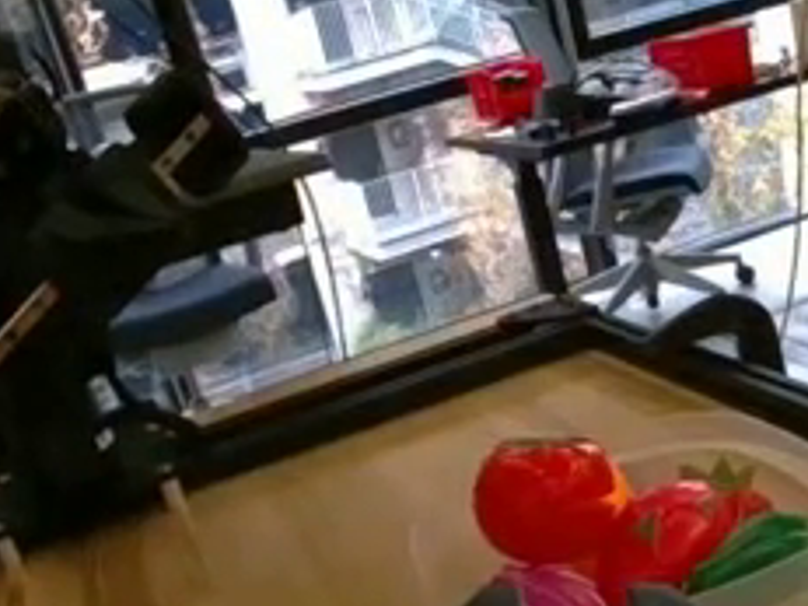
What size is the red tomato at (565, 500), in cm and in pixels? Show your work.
True size ~ 5.9 cm
Edge pixels: (473, 500), (627, 500)
Size in the image = 627 - 473 = 154 px
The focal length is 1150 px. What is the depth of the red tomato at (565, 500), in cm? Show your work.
Distance = focal length * true size / size in the image = 1150 * 5.9 / 154 = 44.1 cm
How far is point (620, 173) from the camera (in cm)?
355.9
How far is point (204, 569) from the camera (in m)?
0.625
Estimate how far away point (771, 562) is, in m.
0.391
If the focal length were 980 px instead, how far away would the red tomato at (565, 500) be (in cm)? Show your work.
Distance = focal length * true size / size in the image = 980 * 5.9 / 154 = 37.5 cm
